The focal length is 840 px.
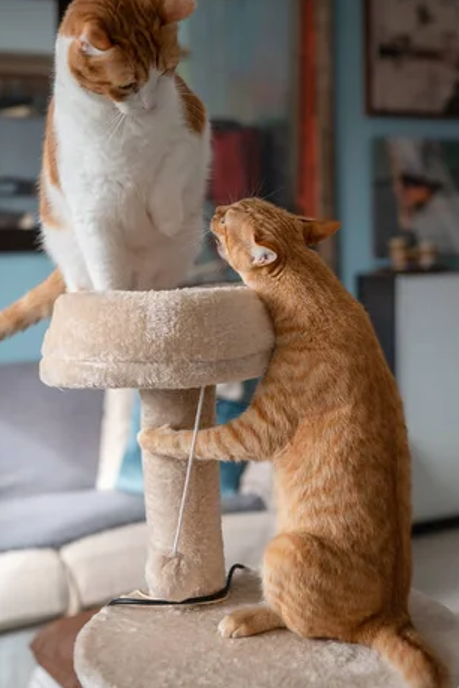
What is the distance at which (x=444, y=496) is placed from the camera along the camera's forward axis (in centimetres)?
366

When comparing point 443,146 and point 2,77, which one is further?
point 443,146

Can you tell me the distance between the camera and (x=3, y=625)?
85.7 inches

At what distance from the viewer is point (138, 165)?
1.06 meters

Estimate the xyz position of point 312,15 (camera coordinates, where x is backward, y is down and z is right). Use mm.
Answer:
(-3590, -1405, 356)

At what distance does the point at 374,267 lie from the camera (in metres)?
3.83

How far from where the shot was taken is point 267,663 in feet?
2.90

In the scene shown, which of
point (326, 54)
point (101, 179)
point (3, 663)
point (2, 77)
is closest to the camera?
point (101, 179)

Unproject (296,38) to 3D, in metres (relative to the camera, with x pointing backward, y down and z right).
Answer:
(-3.58, -1.31, 0.28)

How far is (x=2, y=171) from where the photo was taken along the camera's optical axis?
309 cm

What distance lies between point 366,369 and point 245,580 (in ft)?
1.29

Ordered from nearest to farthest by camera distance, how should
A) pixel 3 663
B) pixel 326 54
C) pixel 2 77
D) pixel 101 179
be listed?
pixel 101 179, pixel 3 663, pixel 2 77, pixel 326 54

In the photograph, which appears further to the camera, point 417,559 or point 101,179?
point 417,559

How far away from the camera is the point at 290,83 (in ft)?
11.8

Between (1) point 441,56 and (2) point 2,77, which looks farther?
(1) point 441,56

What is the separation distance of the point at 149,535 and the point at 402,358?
258cm

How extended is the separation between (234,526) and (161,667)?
5.29 ft

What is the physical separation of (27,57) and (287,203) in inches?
48.1

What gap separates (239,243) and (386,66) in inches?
121

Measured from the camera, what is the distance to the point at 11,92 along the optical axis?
10.1 ft

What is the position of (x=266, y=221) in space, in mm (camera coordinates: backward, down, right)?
(-990, -145, 43)

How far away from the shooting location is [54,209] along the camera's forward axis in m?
1.16

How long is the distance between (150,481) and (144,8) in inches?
23.5
